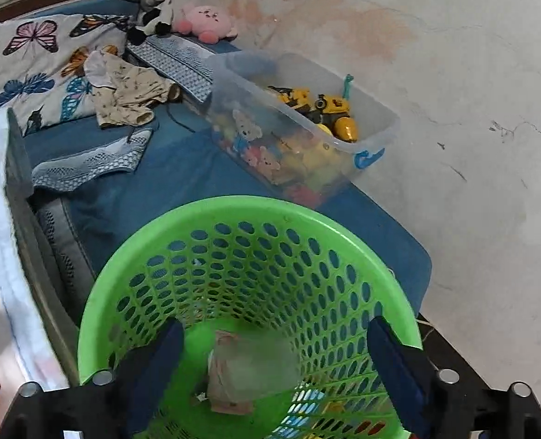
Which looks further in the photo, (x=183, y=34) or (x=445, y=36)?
(x=183, y=34)

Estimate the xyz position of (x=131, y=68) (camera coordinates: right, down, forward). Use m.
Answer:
(-0.469, -0.528, 0.790)

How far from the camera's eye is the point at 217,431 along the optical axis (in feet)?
0.974

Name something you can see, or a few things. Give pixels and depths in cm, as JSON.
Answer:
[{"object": "pinkish paper scrap", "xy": [219, 386], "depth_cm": 33.0}, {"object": "green perforated basket", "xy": [252, 218], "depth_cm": 26.2}]

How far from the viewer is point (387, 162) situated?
0.745m

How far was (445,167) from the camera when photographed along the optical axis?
0.631 meters

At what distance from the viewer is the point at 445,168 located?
24.87 inches

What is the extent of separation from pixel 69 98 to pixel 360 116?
87.9 centimetres

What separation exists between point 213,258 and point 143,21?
108.7cm

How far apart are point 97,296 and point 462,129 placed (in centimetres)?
75.6

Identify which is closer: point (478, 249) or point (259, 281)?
point (259, 281)

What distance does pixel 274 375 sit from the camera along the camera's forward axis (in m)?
0.354

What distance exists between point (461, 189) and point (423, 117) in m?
0.209

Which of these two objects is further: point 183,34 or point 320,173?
point 183,34

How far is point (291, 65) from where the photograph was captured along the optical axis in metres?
0.784

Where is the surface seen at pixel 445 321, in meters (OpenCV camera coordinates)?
(0.603, 0.336, 0.801)

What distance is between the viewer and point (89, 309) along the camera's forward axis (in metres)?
0.153

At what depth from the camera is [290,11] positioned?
2.299 feet
